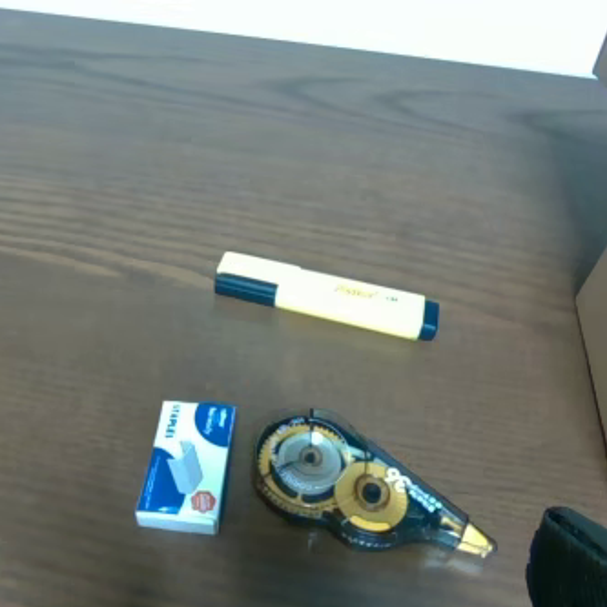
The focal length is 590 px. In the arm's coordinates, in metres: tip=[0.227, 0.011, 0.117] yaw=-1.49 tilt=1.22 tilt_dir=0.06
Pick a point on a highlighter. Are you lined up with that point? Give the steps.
Highlighter: at (263, 281)
Where the gripper would land if it went straight down: below the picture
Offset right in the picture: about 0.012 m
Offset up in the picture: about 0.190 m
Picture right, in the arm's axes = (cos(yaw), sin(yaw)) = (cos(-1.49), sin(-1.49)) = (0.081, -0.997)
Picture up, in the arm's axes = (-sin(yaw), cos(yaw)) = (0.997, 0.081)
Move = offset right * picture right + offset up * picture up = 0.012 * (0.081, -0.997) + 0.190 * (0.997, 0.081) = (0.190, 0.003) m
Target = tip + move = (0.227, 0.011) + (0.190, 0.003) = (0.417, 0.014) m
Length of the move = sqrt(0.190^2 + 0.003^2) = 0.190 m
Lined up (within 0.02 m)? 0.190 >= 0.02, so no
